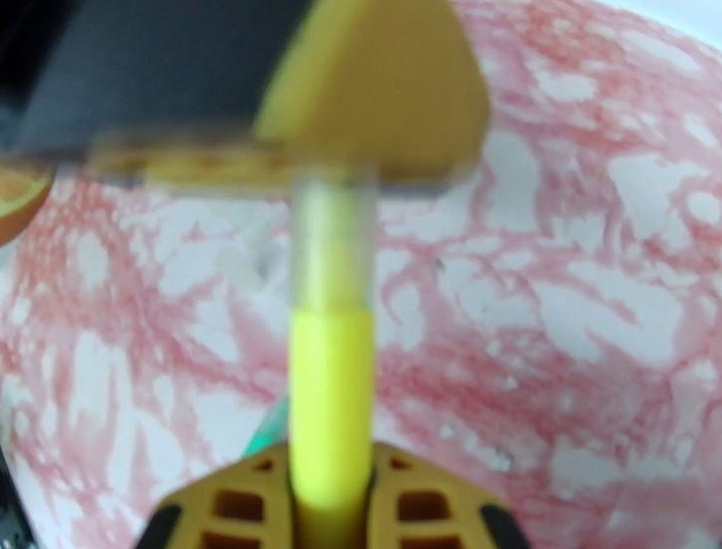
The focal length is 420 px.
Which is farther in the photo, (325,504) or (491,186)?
(491,186)

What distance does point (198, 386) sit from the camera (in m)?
0.226

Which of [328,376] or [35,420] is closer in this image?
[328,376]

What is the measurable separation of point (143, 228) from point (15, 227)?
34.3 cm

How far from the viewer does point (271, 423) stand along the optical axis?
0.631 feet

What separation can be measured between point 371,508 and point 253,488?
22 mm

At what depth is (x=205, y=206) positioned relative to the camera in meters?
0.294

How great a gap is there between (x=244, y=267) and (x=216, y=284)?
2.2cm

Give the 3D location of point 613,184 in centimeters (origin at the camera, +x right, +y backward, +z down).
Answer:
(15.2, -20.8, -5.2)

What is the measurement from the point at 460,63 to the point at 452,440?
0.542 feet

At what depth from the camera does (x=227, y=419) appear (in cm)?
21.1

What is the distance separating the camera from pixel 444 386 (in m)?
0.189

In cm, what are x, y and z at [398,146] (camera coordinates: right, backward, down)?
(0.4, -4.7, -1.5)

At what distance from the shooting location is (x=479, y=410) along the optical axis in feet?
0.585

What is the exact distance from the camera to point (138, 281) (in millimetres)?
281

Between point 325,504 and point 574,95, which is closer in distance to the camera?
point 325,504

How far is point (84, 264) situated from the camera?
1.040 ft

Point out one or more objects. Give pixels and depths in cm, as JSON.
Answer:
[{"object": "yellow pen", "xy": [331, 394], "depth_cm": 6.6}]
